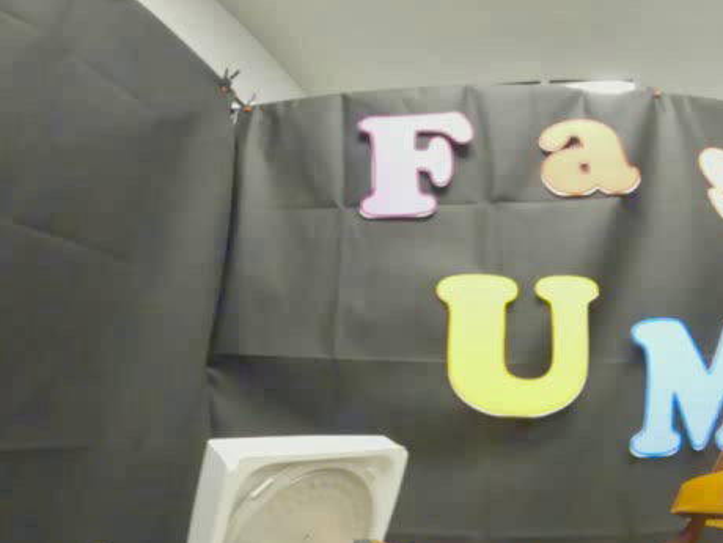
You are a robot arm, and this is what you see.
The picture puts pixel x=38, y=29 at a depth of 28.4 inches.
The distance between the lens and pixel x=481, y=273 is 44.2 inches.
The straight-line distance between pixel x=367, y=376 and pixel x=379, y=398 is 2.5 inches.
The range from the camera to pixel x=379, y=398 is 41.1 inches.
